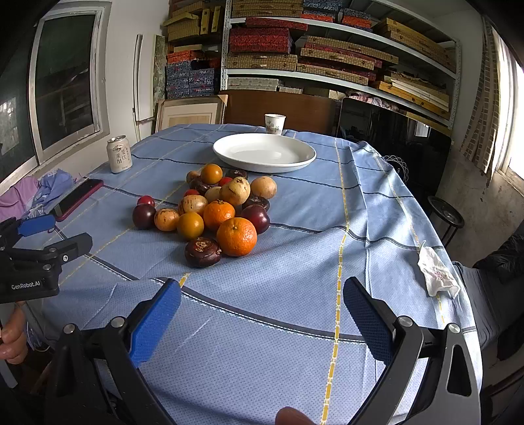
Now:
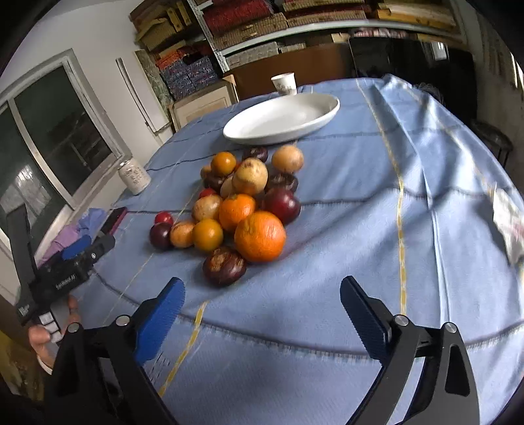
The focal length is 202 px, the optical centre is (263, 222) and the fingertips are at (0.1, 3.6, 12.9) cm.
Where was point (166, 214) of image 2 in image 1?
[149, 199]
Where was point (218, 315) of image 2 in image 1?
[197, 285]
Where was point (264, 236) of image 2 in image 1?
[244, 235]
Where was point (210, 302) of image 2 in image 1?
[192, 274]
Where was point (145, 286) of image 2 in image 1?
[119, 255]
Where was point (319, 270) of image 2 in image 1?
[278, 270]
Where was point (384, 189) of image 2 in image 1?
[334, 227]
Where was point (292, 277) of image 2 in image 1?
[258, 269]
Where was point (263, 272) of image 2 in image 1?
[235, 261]
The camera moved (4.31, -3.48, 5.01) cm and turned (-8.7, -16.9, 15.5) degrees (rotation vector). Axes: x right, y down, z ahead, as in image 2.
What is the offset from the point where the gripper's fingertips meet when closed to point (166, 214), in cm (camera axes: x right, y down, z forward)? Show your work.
In image 1: (149, 199)
Lens distortion: too large to triangulate
Depth by eye ≈ 28.3 cm
Right of the camera ≈ -14.9 cm
Down from the camera ≈ -1.3 cm
From the fingertips = (right, down, depth) - fingertips = (-14.9, -1.3, 28.3) - (0.1, 3.6, 12.9) = (-15.0, -4.9, 15.4) cm
Between the fingers? no
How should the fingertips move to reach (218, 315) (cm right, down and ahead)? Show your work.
In image 1: (197, 285)
Lens distortion: small
With the camera's turn undone = (197, 285) rotated by (8.7, 16.9, -15.5) degrees = (273, 257)
Parallax in y = 257 - 315 = -58 px
Pixels from centre = 257 - 222 = 35 px
Depth = (focal length * move down - pixels from centre * move ahead) / parallax = (202 * (-3.48) - 35 * 5.01) / (-58) = (-702.96 - 175.35) / (-58) = -878.31 / (-58) = 15.1 cm
Right of the camera ≈ -3.7 cm
Down from the camera ≈ 7.7 cm
From the fingertips = (right, down, depth) - fingertips = (-3.7, 7.7, 15.1) - (0.1, 3.6, 12.9) = (-3.8, 4.1, 2.2) cm
Between the fingers? no
